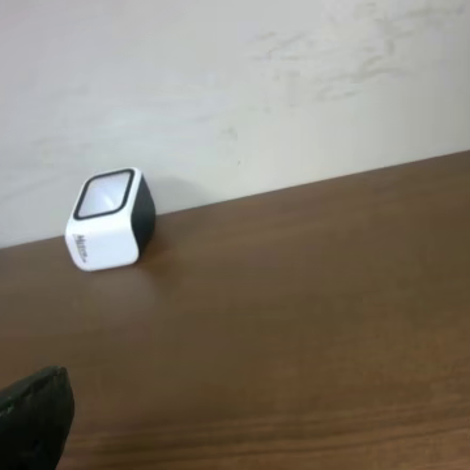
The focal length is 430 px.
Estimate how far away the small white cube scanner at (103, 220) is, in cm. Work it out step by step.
Physical size ≈ 11.4 cm
Edges: (67, 228), (154, 211)
Size in the image = √((154 - 67)² + (228 - 211)²) = 89 px
Distance from the camera = focal length × physical size / size in the image = 430 × 11.4 / 89 = 55.1 cm
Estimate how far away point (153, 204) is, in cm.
61.8
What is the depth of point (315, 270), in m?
0.43
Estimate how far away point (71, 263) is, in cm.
57.9
